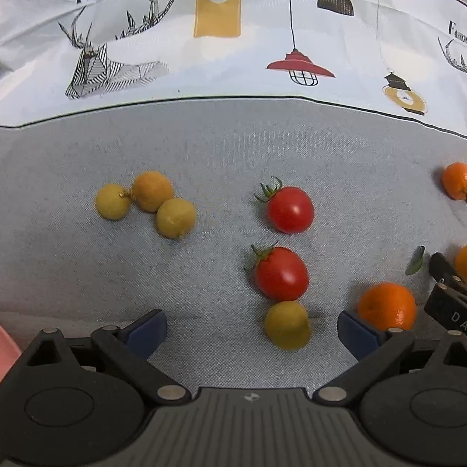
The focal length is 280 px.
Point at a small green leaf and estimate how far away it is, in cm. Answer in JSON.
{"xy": [415, 259], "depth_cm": 19.3}
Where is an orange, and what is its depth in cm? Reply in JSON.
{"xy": [386, 305], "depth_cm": 14.8}
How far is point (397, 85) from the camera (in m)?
0.281
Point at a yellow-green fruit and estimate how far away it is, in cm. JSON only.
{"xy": [288, 325], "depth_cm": 14.8}
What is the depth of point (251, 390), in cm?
6.2
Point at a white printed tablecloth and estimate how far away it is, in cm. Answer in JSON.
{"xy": [224, 66], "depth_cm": 25.4}
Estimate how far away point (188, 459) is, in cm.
3.9
